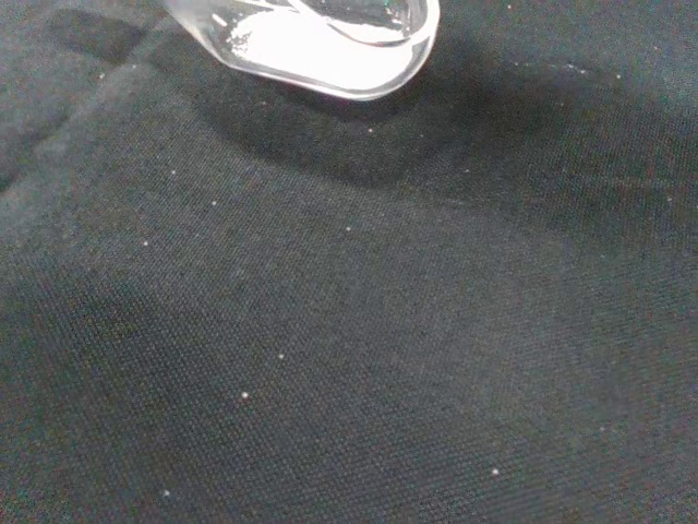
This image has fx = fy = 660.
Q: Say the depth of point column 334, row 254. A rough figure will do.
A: I'd say 5 inches.
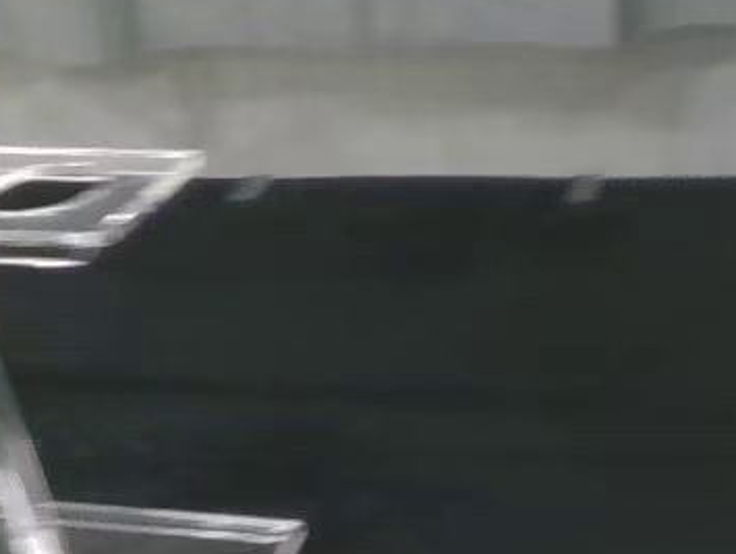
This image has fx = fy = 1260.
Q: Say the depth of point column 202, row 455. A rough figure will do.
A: I'd say 25 inches.
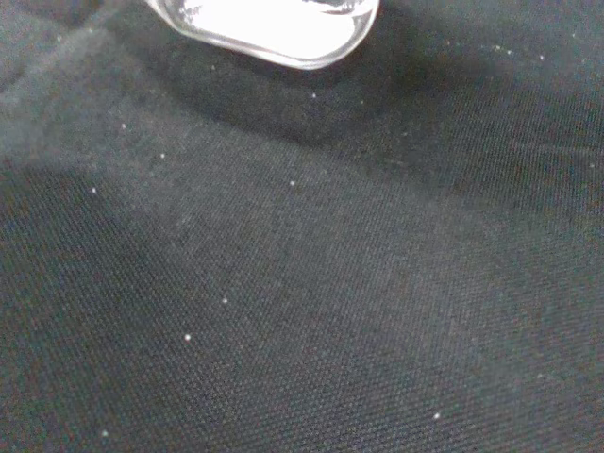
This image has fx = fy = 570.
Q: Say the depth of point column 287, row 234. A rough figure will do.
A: I'd say 5 inches.
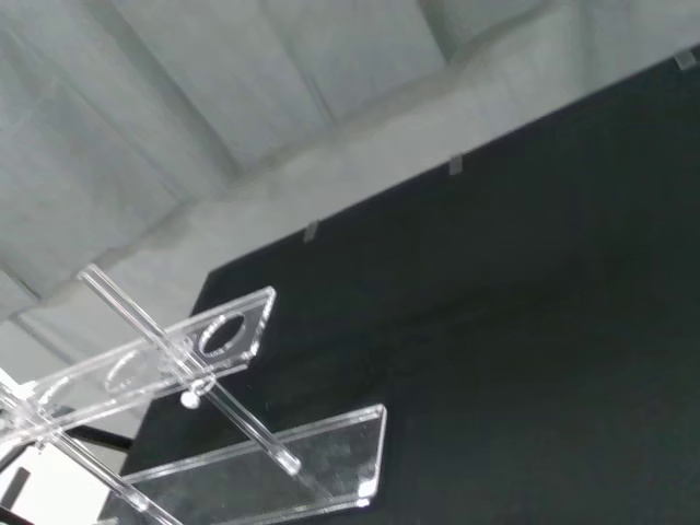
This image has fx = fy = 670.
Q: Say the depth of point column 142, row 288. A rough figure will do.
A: I'd say 67 inches.
